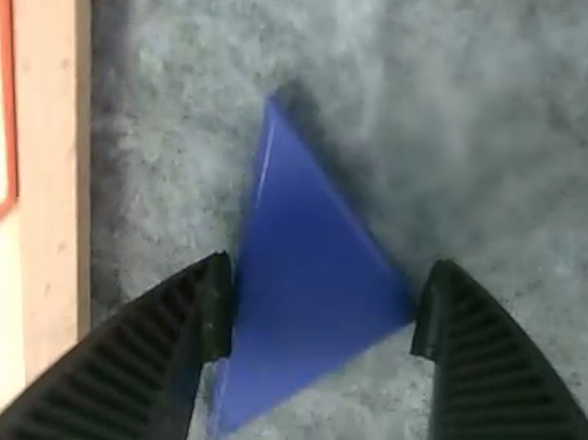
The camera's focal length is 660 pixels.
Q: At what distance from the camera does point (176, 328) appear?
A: That's 10.4 centimeters.
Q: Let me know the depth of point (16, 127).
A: It's 10.6 centimeters away.
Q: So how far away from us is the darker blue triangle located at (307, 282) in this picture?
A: The depth is 11.6 centimeters.
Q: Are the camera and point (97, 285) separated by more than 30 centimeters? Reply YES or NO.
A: NO.
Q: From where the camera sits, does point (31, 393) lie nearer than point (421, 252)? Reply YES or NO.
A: YES.
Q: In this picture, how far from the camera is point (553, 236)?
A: Point (553, 236) sits about 12.4 centimeters away.
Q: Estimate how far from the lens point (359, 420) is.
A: Estimated at 13.5 centimeters.
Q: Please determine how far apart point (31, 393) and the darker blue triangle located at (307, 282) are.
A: Estimated: 4.8 centimeters.
